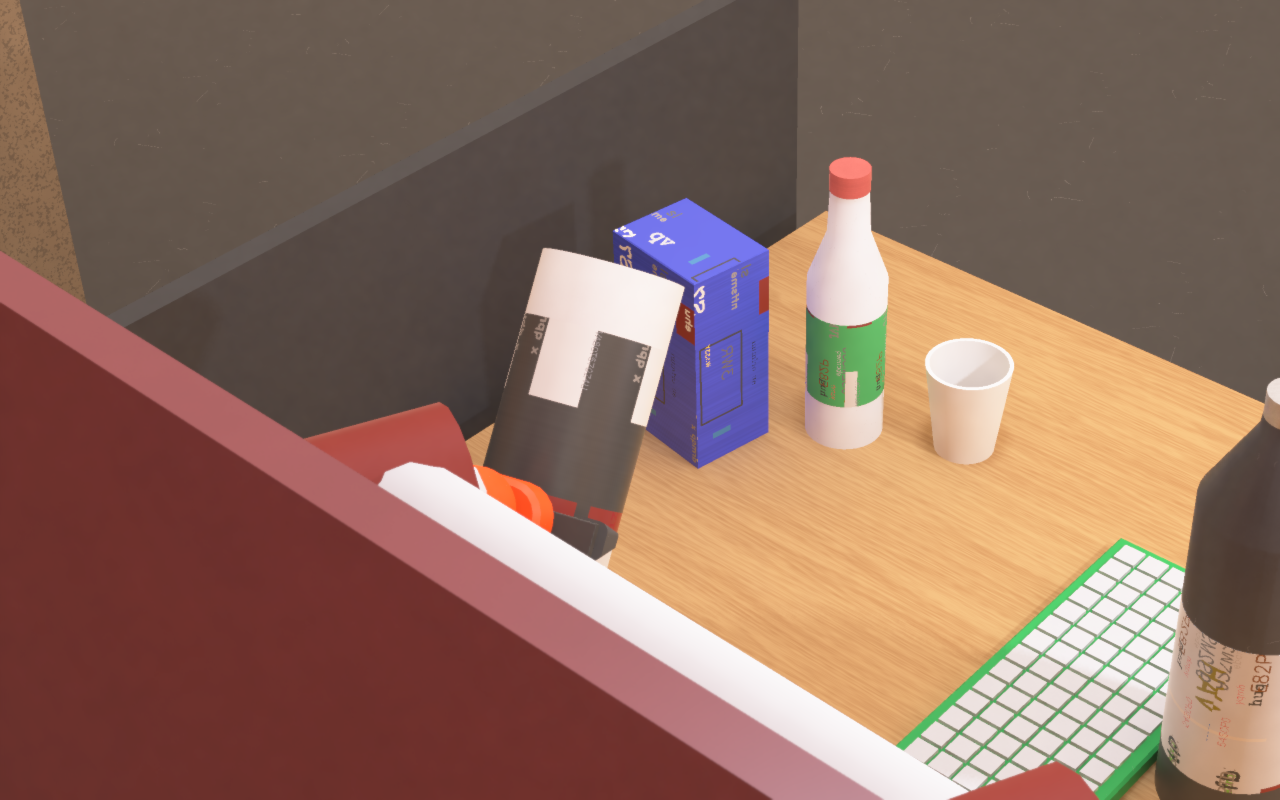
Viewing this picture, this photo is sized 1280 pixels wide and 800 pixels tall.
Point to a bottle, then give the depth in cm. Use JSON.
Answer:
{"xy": [846, 318], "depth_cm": 162.7}

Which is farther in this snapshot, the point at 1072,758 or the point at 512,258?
the point at 512,258

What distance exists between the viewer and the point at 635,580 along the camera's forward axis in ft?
5.21

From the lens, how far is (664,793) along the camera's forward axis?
64.9 centimetres

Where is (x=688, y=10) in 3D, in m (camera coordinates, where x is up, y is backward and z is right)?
(0.318, -1.818, 0.040)

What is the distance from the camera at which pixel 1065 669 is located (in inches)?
58.24

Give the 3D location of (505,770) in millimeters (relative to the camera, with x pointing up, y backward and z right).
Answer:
(-119, -712, -43)

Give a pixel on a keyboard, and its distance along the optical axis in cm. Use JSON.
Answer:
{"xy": [1068, 684], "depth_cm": 146.4}

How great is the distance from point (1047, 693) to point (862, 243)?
35.6cm

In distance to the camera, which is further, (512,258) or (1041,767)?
(512,258)

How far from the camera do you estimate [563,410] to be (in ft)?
4.23

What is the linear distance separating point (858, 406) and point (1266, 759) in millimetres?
454

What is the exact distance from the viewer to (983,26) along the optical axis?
3.59 metres

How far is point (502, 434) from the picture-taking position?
1307 mm

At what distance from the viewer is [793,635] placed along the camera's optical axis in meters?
1.53

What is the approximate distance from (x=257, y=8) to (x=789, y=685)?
9.881 ft

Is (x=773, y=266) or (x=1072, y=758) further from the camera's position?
(x=773, y=266)

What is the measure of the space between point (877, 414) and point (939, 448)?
0.05m

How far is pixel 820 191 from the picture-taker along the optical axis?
10.495 ft
